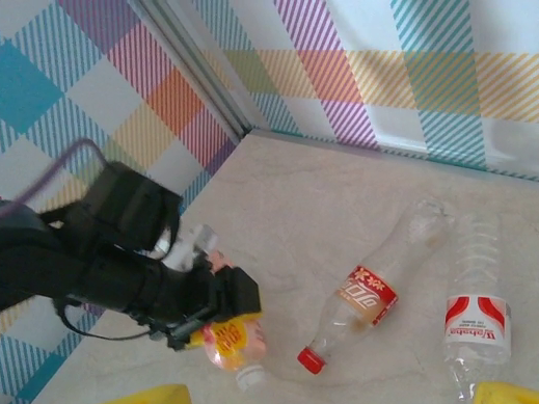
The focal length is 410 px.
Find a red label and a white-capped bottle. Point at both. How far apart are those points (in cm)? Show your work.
Red label: pixel (367, 293), depth: about 44.6 cm
White-capped bottle: pixel (478, 327), depth: about 37.5 cm
Offset across the image: about 9.8 cm
Depth offset = 44.6 - 37.5 = 7.1 cm
Distance = sqrt(offset across the image^2 + depth offset^2) = sqrt(9.8^2 + 7.1^2) = 12.1 cm
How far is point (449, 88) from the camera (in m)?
0.48
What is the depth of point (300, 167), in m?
0.69
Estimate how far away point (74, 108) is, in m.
0.62
